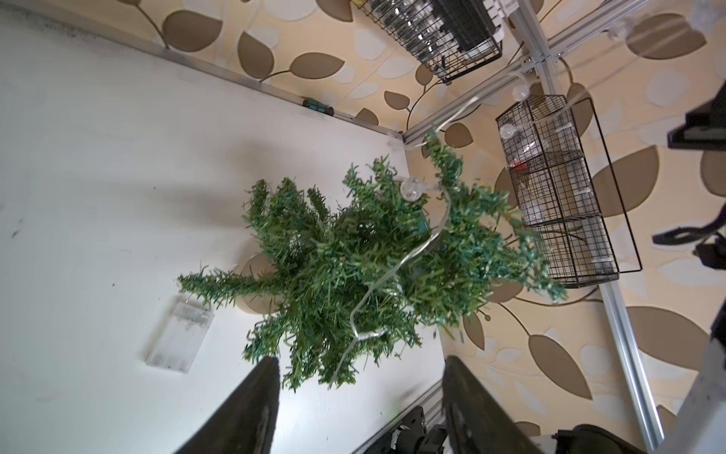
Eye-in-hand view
Operator: how wide the battery box is (cm)? Answer in JSON.
Robot: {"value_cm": 5.4}
Operator: The battery box is how far from the camera (cm)? Answer in JSON.
Robot: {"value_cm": 35.9}
